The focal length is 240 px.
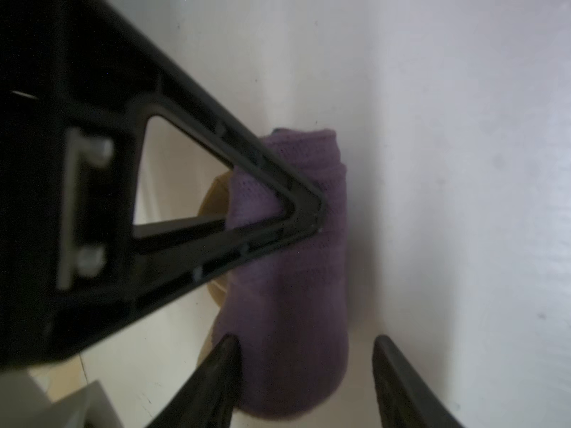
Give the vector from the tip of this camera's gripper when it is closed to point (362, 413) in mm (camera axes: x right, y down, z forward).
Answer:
(35, 54, 36)

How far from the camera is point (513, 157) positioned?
0.072m

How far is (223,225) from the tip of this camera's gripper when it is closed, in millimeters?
56

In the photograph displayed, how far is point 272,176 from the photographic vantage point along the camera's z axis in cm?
7.7

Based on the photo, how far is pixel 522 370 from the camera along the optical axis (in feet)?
0.270

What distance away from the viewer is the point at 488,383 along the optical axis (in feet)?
0.295

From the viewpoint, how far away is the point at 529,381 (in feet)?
0.268

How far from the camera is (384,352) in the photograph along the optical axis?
79 mm

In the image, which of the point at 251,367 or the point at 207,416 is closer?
the point at 207,416

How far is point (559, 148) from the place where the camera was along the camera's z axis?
6.6 cm

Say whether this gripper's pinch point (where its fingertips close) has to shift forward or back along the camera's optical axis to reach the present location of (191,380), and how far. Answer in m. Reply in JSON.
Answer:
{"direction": "back", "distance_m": 0.021}

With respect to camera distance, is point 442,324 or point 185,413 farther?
point 442,324

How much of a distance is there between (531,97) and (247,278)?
11.0 cm

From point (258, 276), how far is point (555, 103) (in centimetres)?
10.9

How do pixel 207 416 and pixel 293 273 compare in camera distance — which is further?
pixel 293 273

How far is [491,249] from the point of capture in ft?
0.265

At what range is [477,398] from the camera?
93 millimetres

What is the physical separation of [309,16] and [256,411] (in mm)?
151

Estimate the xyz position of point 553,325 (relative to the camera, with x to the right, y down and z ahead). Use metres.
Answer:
(0.093, 0.036, 0.075)

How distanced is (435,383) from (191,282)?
0.114 meters

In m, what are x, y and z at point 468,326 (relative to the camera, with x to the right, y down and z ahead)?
(0.074, 0.042, 0.090)

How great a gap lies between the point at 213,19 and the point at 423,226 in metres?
0.148

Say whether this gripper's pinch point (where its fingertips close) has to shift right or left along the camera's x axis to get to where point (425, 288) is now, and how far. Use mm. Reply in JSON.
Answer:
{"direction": "right", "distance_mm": 52}

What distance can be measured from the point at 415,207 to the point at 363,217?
0.022m

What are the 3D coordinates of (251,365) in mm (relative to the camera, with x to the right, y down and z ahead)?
(-12, 53, 90)
